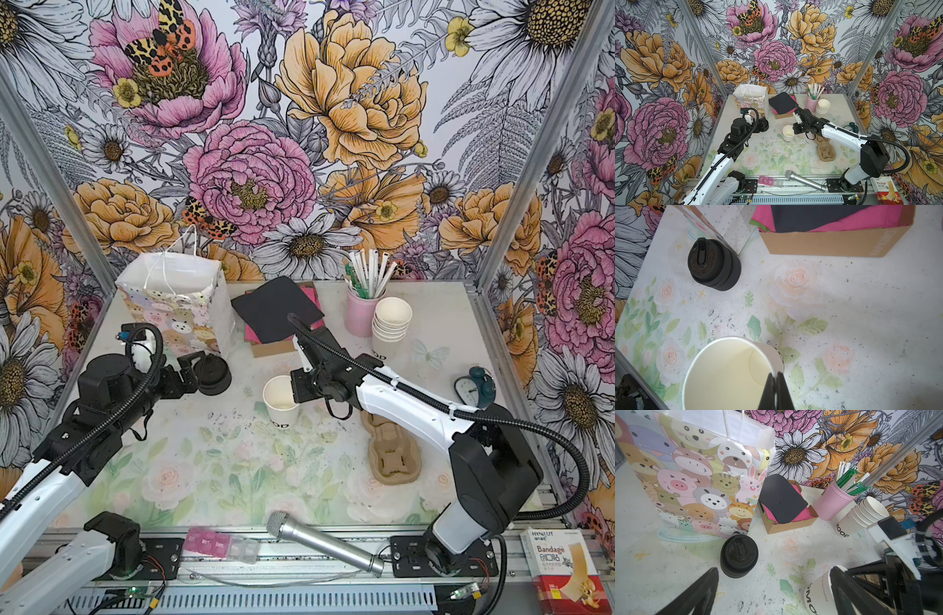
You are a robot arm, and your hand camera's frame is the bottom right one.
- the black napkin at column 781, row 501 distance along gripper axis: 34 cm
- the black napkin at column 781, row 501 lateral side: right
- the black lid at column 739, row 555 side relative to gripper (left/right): left
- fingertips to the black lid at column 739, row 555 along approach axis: 13 cm
